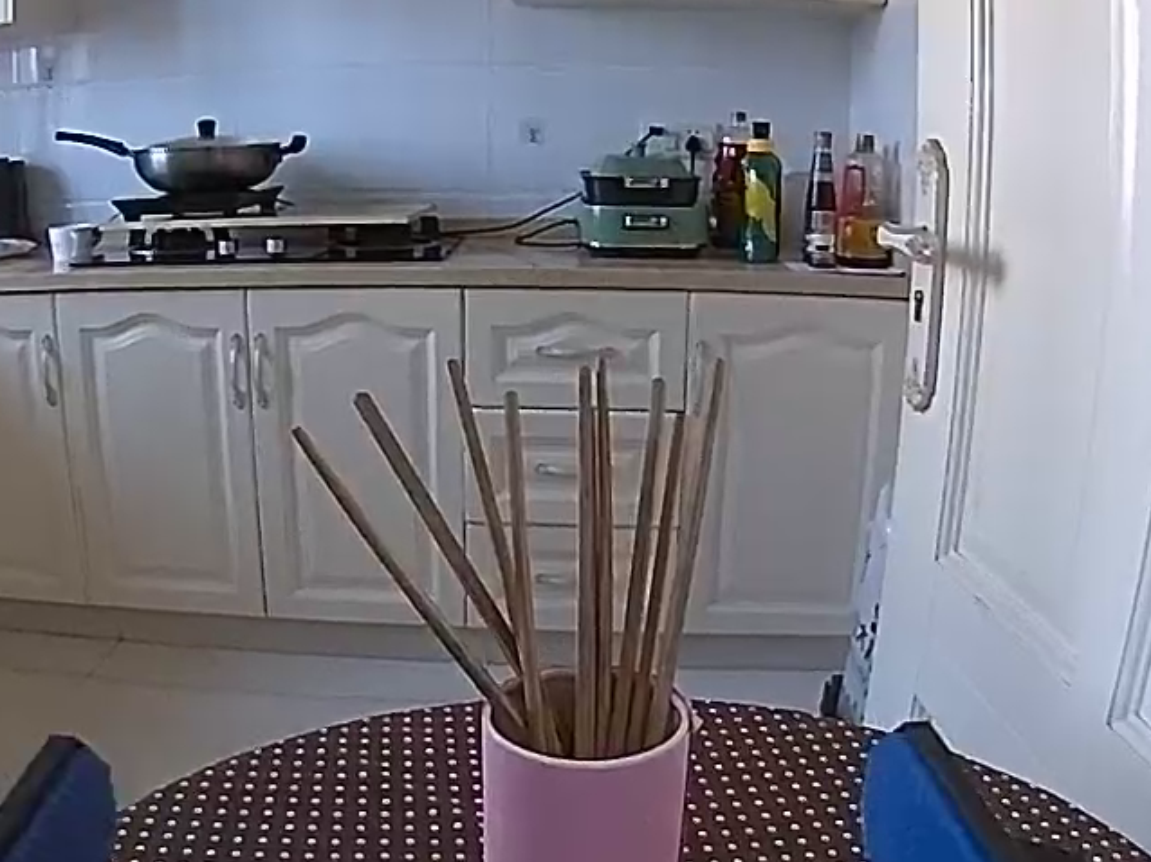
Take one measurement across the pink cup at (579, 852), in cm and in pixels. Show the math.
Physical size ≈ 7.6 cm
Endpoints: (483, 850), (679, 856)
Size in the image = sqrt((679 - 483)^2 + (856 - 850)^2) = 196 px
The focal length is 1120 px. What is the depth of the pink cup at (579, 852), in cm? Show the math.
Distance = focal length * physical size / size in the image = 1120 * 7.6 / 196 = 43.4 cm
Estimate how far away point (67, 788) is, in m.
0.102
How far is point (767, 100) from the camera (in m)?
2.309
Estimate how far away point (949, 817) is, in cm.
9.2
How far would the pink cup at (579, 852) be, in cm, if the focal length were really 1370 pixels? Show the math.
Distance = focal length * physical size / size in the image = 1370 * 7.6 / 196 = 53.1 cm
